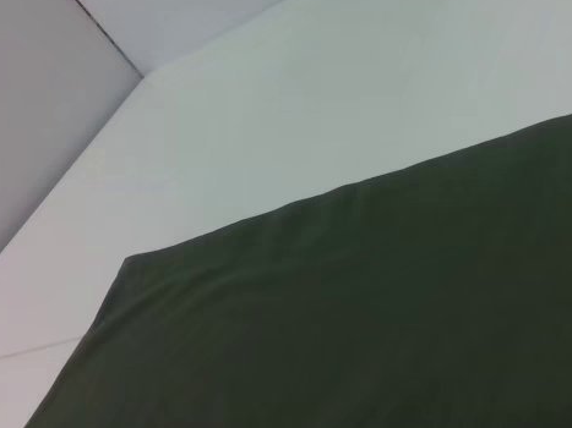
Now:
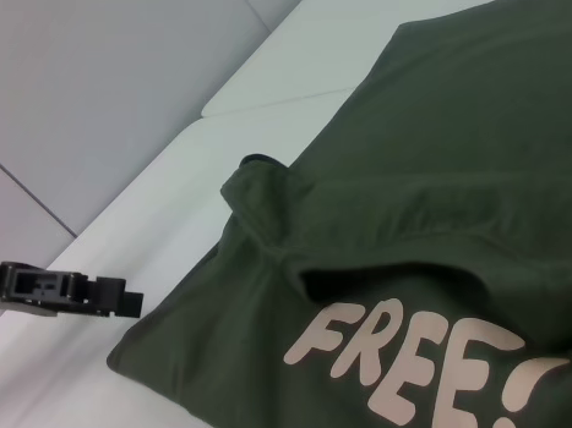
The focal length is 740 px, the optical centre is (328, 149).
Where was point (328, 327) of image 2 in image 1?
out of view
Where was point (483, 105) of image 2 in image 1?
[206, 369]
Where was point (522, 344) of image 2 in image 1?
out of view
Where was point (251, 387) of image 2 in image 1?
out of view
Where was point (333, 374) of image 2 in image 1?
out of view
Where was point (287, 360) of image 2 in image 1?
out of view
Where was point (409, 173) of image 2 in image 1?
out of view
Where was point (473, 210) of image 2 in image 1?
out of view
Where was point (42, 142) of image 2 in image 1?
out of view
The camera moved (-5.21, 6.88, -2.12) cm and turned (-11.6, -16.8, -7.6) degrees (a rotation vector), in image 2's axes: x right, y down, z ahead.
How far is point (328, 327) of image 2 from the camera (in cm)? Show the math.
In image 1: out of view, so can't triangulate
Depth by eye ≈ 41.7 cm
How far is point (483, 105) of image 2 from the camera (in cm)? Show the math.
In image 1: (206, 369)
Lens distortion: small
Without the rotation = (206, 369) rotated by (11.6, 16.8, 7.6) degrees = (408, 208)
Shift in y = 208 − 105 = 103 px
Pixels from centre = 208 − 149 = 59 px
Depth = (focal length × move down − pixels from centre × move ahead) / shift = (740 × 6.88 − 59 × (-2.12)) / 103 = (5091.2 − (-125.08)) / 103 = 5216.28 / 103 = 50.6 cm
